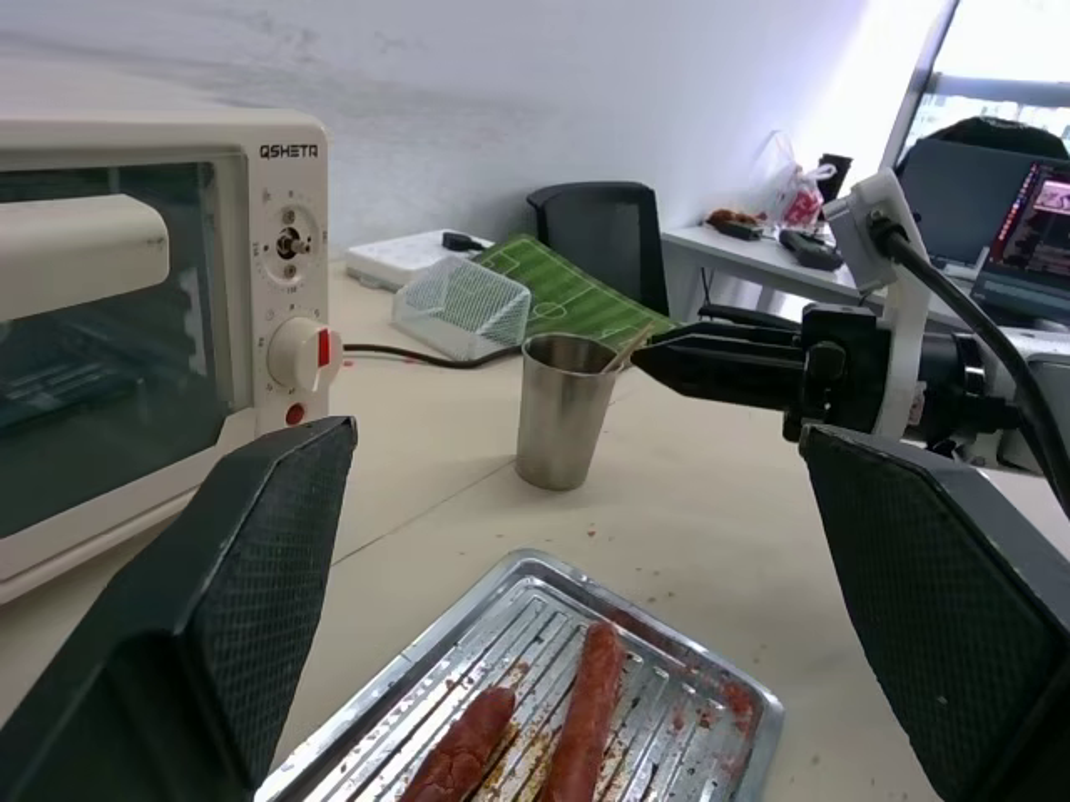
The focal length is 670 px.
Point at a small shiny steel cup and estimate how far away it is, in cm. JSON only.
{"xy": [565, 393], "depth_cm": 38.6}
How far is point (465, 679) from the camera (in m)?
0.270
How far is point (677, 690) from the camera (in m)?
0.281
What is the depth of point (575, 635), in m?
0.299
